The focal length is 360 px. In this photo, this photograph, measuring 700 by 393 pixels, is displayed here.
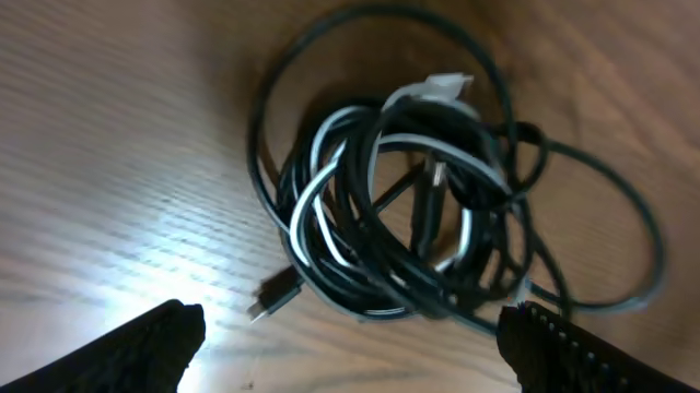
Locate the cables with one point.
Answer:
(395, 207)

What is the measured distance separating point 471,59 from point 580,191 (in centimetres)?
10.9

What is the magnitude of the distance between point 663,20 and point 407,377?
0.823ft

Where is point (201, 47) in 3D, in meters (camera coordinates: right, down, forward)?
(-0.061, -0.061, 0.143)

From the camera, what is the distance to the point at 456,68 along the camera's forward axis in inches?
6.76

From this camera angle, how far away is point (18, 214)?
0.471 feet

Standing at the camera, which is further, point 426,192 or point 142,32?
point 426,192

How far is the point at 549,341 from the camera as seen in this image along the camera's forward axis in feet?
0.27

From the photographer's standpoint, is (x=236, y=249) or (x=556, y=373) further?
(x=236, y=249)

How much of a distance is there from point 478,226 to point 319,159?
0.09 meters

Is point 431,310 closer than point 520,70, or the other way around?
point 431,310

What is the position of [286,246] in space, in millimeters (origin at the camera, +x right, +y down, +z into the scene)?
(-31, 23, 168)

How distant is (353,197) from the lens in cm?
14.2

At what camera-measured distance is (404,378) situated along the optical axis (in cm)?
22.0

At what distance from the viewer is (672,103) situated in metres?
0.21

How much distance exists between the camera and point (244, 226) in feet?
0.55

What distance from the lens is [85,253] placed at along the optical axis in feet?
0.51

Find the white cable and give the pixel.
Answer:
[439, 90]

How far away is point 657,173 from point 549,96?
0.10 m
